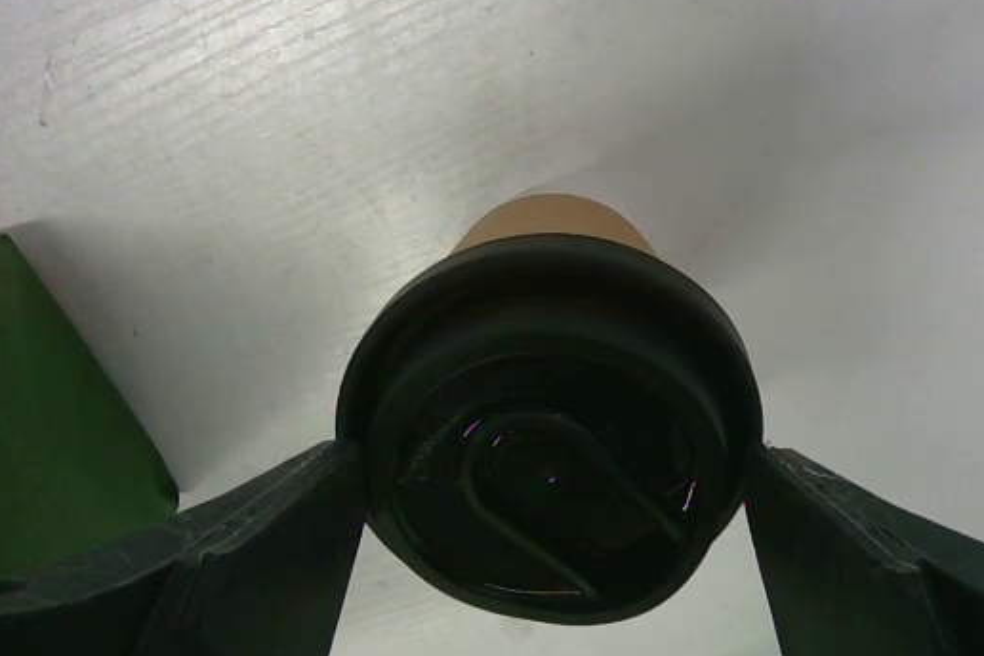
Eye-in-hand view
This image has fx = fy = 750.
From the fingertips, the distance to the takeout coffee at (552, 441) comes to 1.7 cm.
